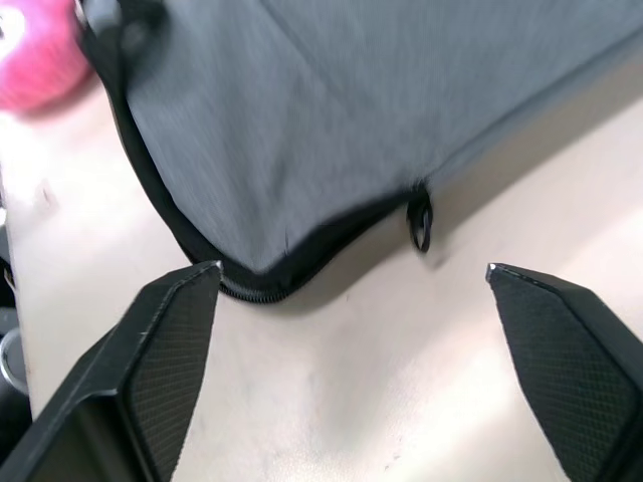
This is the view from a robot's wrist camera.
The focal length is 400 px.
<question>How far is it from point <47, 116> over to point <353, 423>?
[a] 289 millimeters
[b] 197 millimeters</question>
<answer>a</answer>
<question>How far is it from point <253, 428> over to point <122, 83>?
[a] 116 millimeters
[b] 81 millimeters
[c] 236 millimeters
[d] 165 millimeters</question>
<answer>d</answer>
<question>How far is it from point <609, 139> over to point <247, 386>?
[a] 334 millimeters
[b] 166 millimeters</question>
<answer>b</answer>
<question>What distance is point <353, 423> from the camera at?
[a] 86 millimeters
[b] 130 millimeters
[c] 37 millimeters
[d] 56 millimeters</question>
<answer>b</answer>
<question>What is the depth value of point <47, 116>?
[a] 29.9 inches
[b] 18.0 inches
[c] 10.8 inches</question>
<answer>c</answer>
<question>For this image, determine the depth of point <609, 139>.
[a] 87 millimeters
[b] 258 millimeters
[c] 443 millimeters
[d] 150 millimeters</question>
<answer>d</answer>
